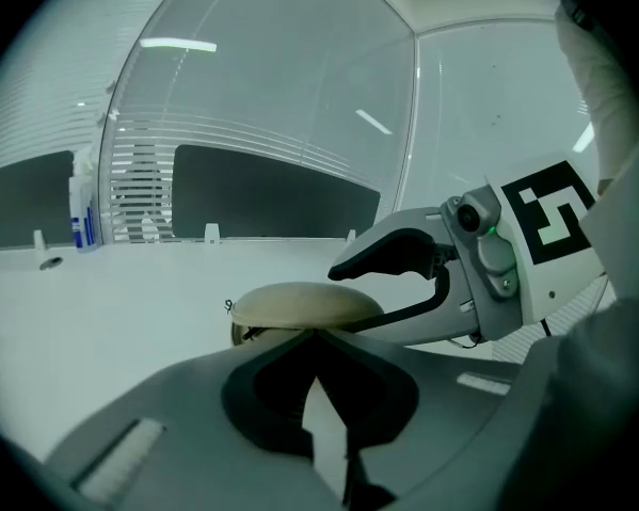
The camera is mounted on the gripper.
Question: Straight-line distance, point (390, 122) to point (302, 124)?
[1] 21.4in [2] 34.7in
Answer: [1]

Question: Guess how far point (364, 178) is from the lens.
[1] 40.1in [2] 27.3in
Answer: [2]

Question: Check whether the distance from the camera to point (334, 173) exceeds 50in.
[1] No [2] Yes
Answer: [1]

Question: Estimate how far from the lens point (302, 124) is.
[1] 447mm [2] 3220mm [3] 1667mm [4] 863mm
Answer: [1]

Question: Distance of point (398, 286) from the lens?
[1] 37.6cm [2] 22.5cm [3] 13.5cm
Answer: [1]

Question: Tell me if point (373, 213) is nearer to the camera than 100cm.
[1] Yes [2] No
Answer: [1]

